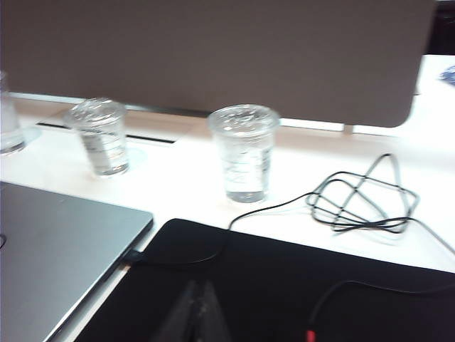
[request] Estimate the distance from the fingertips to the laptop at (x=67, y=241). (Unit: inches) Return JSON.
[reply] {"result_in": 13.7}
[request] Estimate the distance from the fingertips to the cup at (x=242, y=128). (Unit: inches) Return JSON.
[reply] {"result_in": 12.4}
